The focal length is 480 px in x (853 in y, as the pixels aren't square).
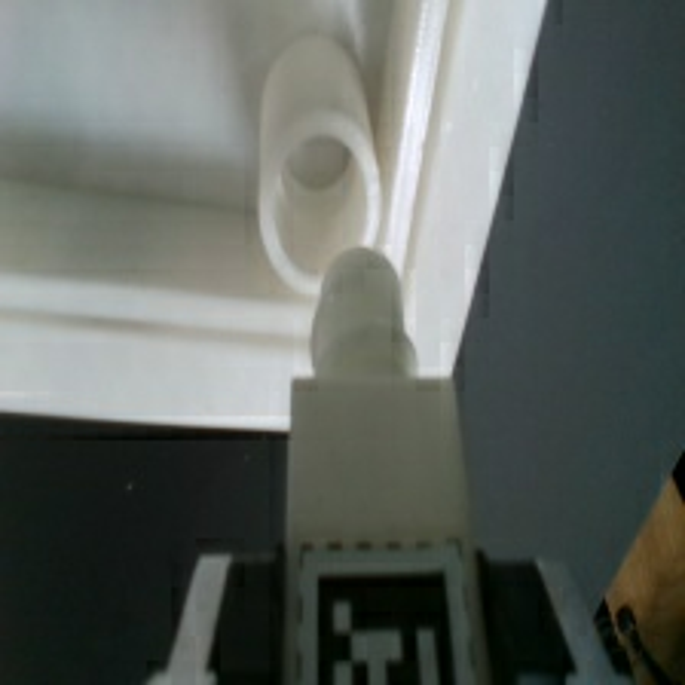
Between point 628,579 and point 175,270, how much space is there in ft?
7.283

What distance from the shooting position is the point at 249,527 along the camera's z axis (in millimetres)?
219

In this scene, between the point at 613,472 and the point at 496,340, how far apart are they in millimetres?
87

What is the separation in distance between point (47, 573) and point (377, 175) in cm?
18.7

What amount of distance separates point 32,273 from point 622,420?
23.0cm

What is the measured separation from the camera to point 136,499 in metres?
0.205

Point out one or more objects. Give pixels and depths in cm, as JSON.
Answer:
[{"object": "round socket", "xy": [307, 169], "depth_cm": 15.0}]

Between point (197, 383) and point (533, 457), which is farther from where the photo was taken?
point (533, 457)

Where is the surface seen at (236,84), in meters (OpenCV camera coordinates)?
(-0.032, -0.041, 0.141)

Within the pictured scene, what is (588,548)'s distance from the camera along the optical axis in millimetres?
257

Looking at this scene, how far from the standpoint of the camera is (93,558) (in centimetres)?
21.6

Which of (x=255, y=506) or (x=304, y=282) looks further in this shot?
(x=255, y=506)

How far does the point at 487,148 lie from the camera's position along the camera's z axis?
12.8 cm

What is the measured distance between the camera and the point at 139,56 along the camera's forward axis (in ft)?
0.444

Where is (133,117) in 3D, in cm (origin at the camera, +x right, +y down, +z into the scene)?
(-6.3, -3.6, 14.2)

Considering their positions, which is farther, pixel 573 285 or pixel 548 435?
pixel 548 435

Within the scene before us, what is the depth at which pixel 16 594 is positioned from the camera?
21.9cm

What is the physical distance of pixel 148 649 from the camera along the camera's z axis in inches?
9.74
